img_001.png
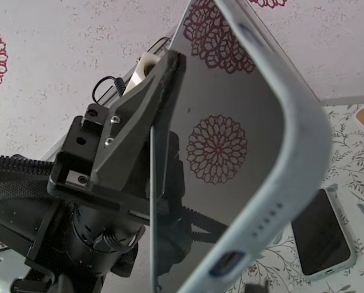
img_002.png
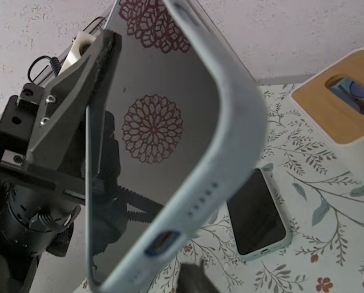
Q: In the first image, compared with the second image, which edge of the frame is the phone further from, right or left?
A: left
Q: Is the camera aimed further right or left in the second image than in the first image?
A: right
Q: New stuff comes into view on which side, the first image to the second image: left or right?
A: right
